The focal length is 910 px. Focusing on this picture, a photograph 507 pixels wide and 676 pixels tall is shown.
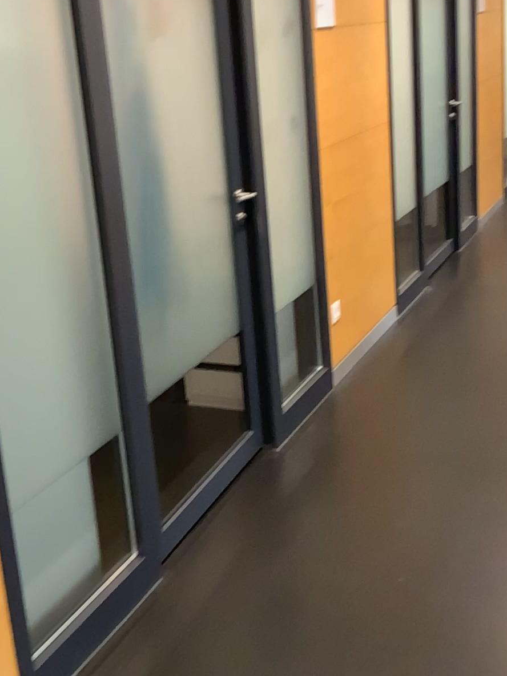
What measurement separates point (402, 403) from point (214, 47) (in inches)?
68.3

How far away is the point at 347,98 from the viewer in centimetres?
424

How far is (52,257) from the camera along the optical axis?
2360mm

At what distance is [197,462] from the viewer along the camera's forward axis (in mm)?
3525

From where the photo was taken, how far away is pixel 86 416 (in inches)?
101

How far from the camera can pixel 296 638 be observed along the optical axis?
2.51 m

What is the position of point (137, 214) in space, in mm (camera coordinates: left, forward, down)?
(350, 2719, -372)

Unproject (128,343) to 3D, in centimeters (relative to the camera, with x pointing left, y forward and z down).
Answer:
(35, 257, 1)

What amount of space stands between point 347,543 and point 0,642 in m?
1.15

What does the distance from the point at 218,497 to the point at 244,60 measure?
5.10ft

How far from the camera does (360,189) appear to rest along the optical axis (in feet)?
14.1

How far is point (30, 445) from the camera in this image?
7.81ft

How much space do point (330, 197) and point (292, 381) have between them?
97cm

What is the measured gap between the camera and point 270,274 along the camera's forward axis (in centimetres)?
353

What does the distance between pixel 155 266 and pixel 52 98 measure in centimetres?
71

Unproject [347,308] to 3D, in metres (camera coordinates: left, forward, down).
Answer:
(-0.45, 4.42, -0.14)

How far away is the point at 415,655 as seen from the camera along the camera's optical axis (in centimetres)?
241
